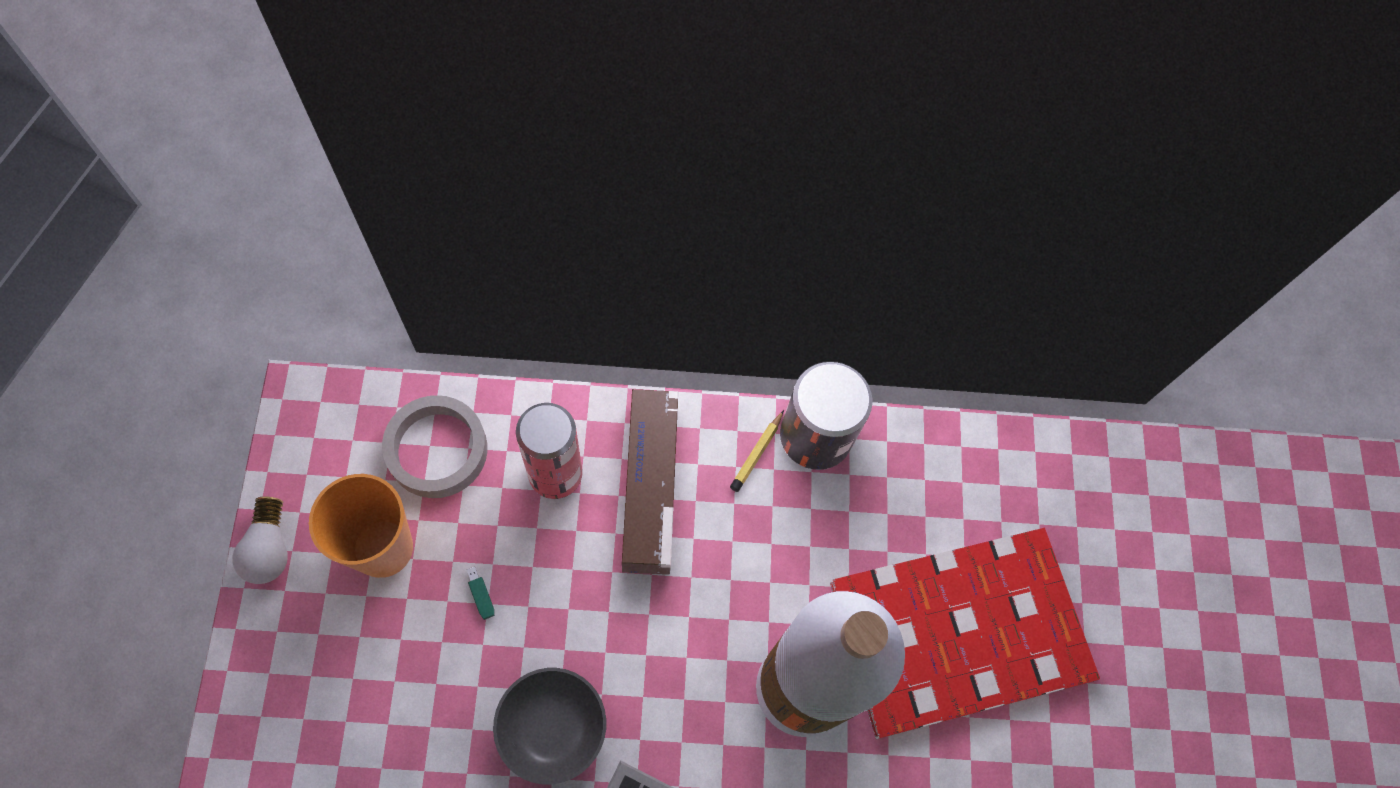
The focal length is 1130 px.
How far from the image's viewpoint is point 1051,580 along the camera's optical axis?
3.575 ft

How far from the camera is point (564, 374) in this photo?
1.859 meters

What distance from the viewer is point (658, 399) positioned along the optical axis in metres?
1.108

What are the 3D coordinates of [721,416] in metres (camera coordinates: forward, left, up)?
(1.149, -0.022, -0.023)

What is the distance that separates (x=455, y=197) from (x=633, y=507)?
1.744 feet

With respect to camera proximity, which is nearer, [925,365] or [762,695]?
[762,695]

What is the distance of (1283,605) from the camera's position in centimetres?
110.9

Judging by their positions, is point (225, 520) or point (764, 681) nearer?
point (764, 681)

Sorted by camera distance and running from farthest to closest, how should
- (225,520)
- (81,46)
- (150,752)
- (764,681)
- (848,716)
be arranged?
(81,46)
(225,520)
(150,752)
(764,681)
(848,716)

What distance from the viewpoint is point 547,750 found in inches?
40.17

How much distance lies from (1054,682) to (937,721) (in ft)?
0.388

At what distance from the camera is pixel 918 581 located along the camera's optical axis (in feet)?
3.551

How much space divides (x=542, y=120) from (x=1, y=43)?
0.855m

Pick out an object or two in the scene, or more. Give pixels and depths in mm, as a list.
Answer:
- bulb (262, 544): 1033 mm
- box (650, 482): 1077 mm

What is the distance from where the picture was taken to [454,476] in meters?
1.087

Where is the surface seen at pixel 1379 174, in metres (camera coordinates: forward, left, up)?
(1.238, -0.743, 0.240)

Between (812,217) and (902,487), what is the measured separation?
1.337ft

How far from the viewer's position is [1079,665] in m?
1.061
